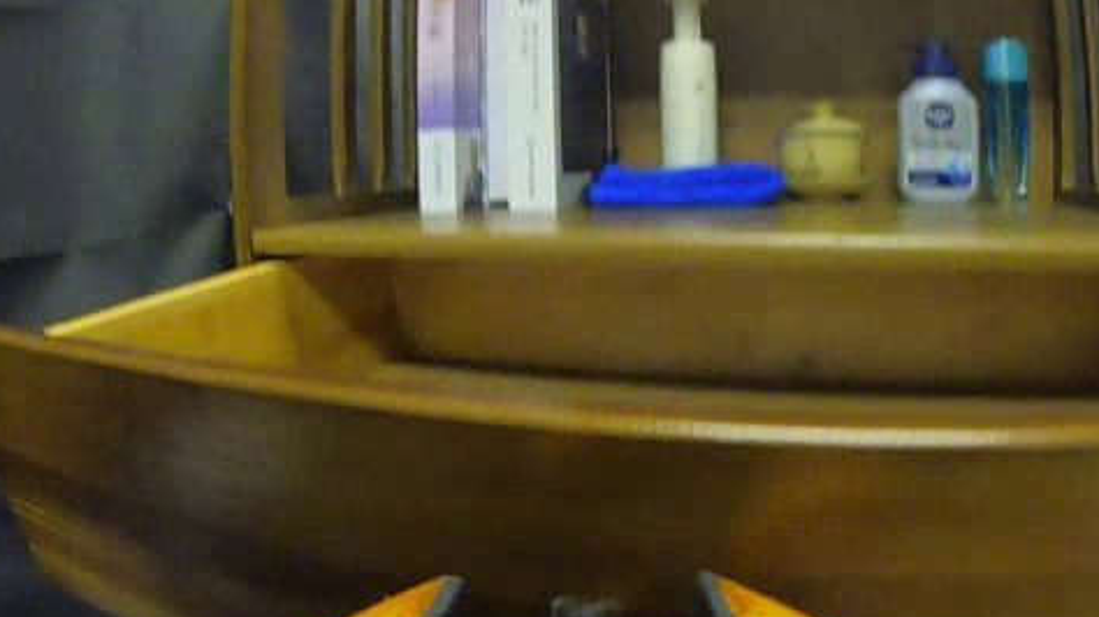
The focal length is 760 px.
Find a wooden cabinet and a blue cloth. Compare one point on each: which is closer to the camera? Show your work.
Wooden cabinet: at (757, 3), depth ≈ 63.3 cm
Blue cloth: at (687, 184), depth ≈ 52.2 cm
Compare the depths: 52.2 < 63.3
Closer: blue cloth
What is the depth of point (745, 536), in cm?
14.5
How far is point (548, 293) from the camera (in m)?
0.48
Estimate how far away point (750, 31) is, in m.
0.64
